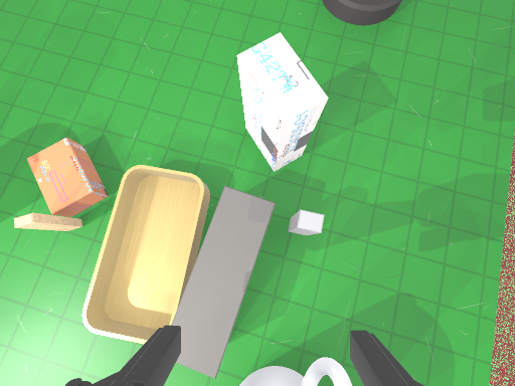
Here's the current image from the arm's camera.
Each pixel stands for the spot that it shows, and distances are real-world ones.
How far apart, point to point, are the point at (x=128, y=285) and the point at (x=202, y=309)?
~0.092 metres

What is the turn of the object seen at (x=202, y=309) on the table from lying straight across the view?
~71 deg

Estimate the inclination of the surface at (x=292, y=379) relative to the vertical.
~4 deg

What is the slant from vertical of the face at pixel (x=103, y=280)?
~0 deg

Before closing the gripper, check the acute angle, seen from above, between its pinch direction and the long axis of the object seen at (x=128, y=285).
~80 deg

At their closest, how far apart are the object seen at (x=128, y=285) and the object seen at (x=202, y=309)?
~0.004 metres

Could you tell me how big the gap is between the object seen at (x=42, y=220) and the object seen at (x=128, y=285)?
~0.038 metres

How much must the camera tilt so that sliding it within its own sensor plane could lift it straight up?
~79 deg

